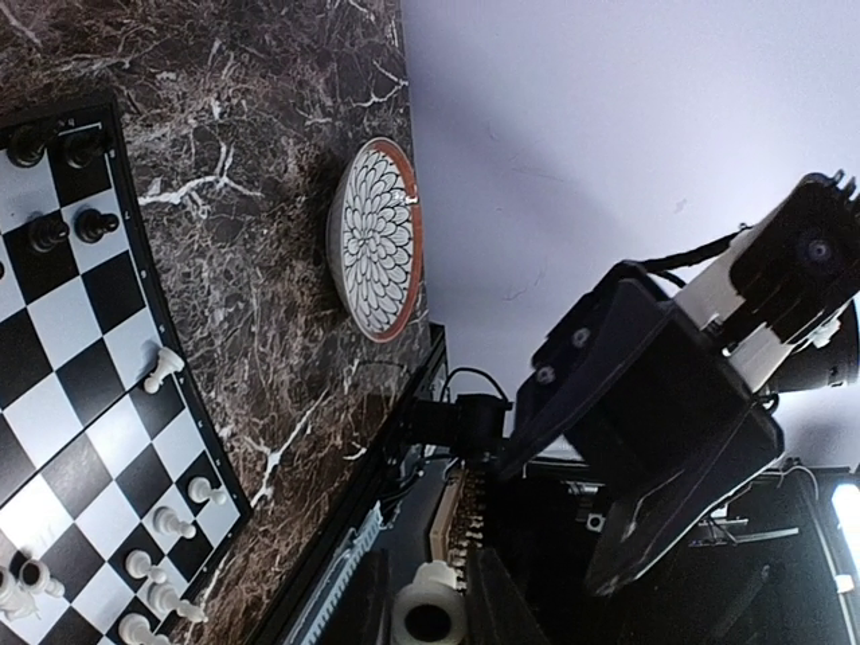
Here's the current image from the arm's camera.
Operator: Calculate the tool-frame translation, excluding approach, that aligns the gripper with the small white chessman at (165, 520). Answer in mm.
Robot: It's 142 mm to the left and 98 mm down in the gripper's frame.
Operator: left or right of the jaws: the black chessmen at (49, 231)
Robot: Easy: left.
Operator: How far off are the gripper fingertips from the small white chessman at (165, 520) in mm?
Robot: It measures 193 mm.
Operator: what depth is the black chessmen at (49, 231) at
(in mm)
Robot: Its depth is about 141 mm.
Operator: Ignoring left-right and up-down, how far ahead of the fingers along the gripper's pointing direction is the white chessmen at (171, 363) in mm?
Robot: 124 mm from the fingertips.
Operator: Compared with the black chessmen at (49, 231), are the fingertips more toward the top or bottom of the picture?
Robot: The fingertips are closer to the bottom edge than the black chessmen at (49, 231).
